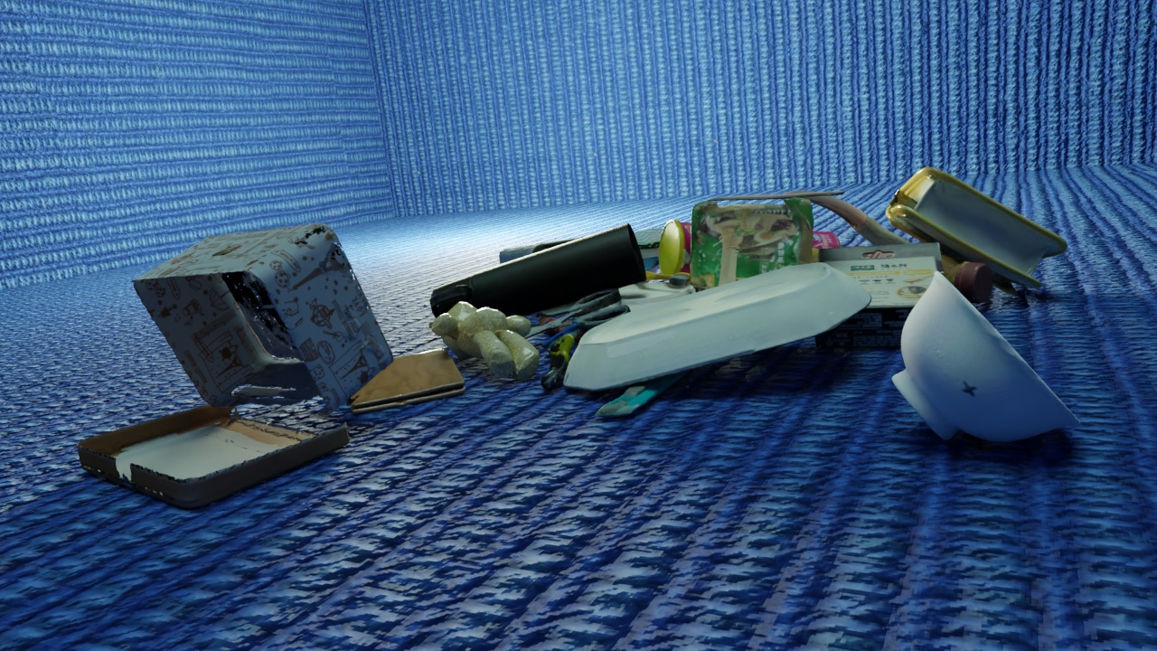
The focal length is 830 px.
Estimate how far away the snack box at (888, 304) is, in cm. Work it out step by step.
Edge pixels: (819, 258), (941, 258)
Actual size parallel to the image plane: about 11.3 cm
Size in pixels = 941 - 819 = 122 px
Depth = focal length * actual size / size in pixels = 830 * 11.3 / 122 = 76.9 cm
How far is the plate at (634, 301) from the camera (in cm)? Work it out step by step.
Edge pixels: (578, 317), (693, 285)
Actual size parallel to the image plane: about 13.7 cm
Size in pixels = sqrt((693 - 578)^2 + (317 - 285)^2) = 119 px
Depth = focal length * actual size / size in pixels = 830 * 13.7 / 119 = 95.6 cm
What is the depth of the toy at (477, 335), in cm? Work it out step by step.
Edge pixels: (429, 324), (539, 354)
Actual size parallel to the image plane: about 11.0 cm
Size in pixels = sqrt((539 - 429)^2 + (354 - 324)^2) = 114 px
Depth = focal length * actual size / size in pixels = 830 * 11.0 / 114 = 80.1 cm
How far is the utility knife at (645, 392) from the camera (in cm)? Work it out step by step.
Edge pixels: (596, 415), (685, 372)
Actual size parallel to the image plane: about 8.1 cm
Size in pixels = sqrt((685 - 596)^2 + (415 - 372)^2) = 99 px
Depth = focal length * actual size / size in pixels = 830 * 8.1 / 99 = 67.9 cm
